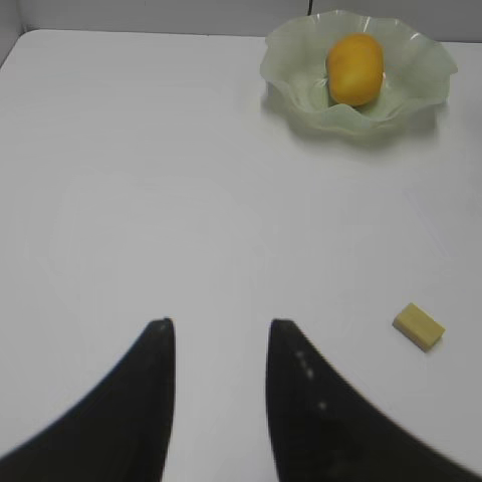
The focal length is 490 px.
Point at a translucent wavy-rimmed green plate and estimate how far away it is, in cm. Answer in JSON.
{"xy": [420, 65], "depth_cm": 57.6}
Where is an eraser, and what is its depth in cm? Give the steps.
Location: (413, 321)
Edge pixels: (409, 338), (427, 315)
Size in pixels = sqrt((427 - 409)**2 + (338 - 315)**2) = 29 px
Physical size ~ 2.3 cm
Distance = focal length * physical size / size in pixels = 490 * 2.3 / 29 = 38.9 cm
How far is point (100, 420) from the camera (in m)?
0.076
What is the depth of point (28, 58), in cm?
65.1
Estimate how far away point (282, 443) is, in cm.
10.0
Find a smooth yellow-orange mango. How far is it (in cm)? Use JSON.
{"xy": [354, 60], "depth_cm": 55.2}
